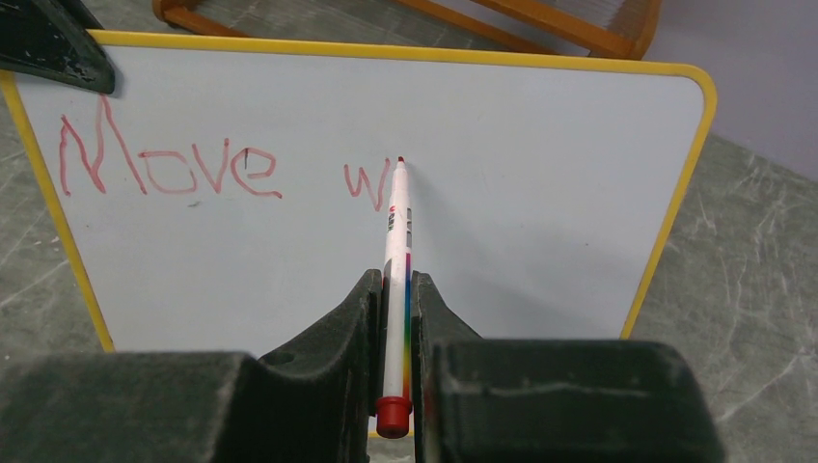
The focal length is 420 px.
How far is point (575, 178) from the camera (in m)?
0.236
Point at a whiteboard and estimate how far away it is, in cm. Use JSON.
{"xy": [223, 227], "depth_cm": 23.0}
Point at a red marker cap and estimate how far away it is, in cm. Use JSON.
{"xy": [393, 405], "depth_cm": 10.2}
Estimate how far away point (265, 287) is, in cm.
24.9
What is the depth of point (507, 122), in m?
0.217
